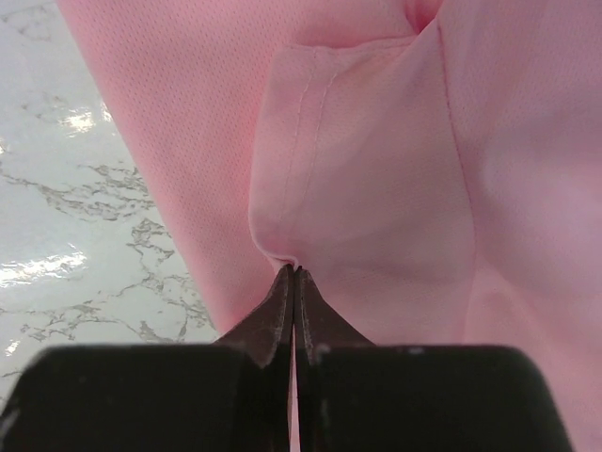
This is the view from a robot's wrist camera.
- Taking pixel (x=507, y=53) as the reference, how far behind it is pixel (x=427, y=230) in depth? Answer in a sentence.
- Seen from the camera, pixel (x=427, y=230) lies further off than pixel (x=507, y=53) by about 0.033 meters.
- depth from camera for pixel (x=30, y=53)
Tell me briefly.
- Pixel (x=30, y=53) is at a depth of 0.110 meters.
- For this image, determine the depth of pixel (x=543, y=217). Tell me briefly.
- The camera sees pixel (x=543, y=217) at a depth of 0.142 meters.
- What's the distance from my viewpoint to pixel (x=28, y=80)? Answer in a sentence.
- Relative to the camera, pixel (x=28, y=80) sits at a depth of 0.114 meters.
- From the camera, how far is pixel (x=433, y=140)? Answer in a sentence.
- From the look of it, pixel (x=433, y=140) is 0.132 meters from the camera.
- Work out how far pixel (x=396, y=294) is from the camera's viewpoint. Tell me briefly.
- The range from the camera to pixel (x=396, y=294) is 0.165 meters.
